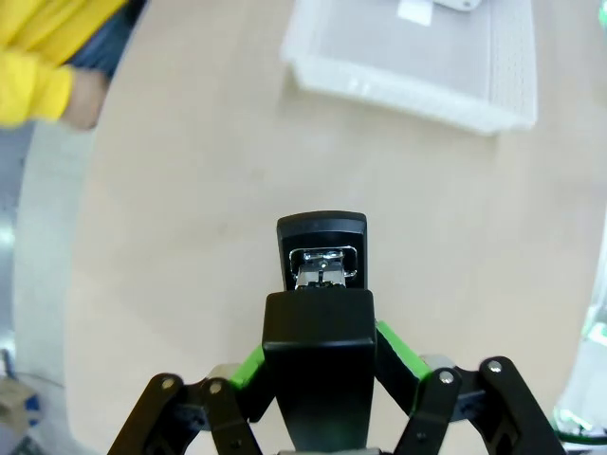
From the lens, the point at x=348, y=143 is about 313 millimeters away.
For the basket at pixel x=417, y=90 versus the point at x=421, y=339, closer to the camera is the basket at pixel x=417, y=90.
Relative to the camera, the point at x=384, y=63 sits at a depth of 310 millimeters.
